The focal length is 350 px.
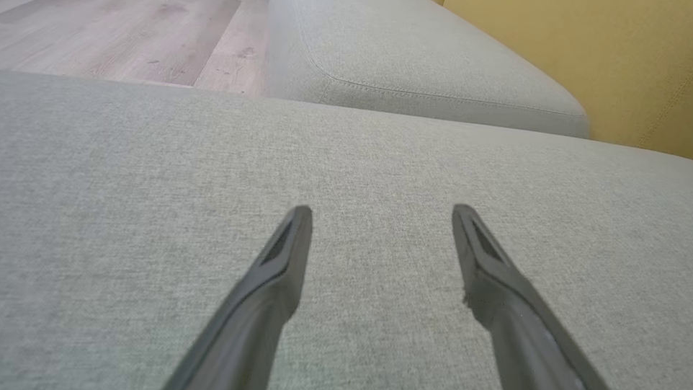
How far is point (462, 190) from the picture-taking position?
0.745ft

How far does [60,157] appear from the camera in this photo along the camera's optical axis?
191 millimetres

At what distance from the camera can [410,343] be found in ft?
0.449

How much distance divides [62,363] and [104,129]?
0.151m

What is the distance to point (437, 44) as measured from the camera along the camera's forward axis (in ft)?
2.030

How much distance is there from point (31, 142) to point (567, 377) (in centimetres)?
25.8

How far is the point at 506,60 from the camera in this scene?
26.20 inches

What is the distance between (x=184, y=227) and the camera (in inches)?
6.50

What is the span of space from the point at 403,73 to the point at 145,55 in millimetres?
1040

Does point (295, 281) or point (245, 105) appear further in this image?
point (245, 105)

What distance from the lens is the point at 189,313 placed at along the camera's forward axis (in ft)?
0.439

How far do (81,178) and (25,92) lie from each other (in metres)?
0.129

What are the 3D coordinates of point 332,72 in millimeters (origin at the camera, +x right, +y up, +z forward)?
(-19, 175, 503)

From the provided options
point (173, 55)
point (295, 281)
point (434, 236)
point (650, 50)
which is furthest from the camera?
point (173, 55)

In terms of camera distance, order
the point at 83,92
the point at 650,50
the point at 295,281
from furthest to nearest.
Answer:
1. the point at 650,50
2. the point at 83,92
3. the point at 295,281

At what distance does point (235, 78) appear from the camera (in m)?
1.193

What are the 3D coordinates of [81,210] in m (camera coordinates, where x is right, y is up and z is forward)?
(-0.117, -0.007, 0.164)

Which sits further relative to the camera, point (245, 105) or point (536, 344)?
point (245, 105)

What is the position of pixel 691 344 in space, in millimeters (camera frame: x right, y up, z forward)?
(173, -76, 156)

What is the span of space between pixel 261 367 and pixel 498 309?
0.164 ft

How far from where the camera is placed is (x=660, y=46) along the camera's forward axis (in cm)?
53.9

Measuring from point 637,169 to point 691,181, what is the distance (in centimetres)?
8.1

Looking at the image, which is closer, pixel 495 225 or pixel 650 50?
pixel 495 225
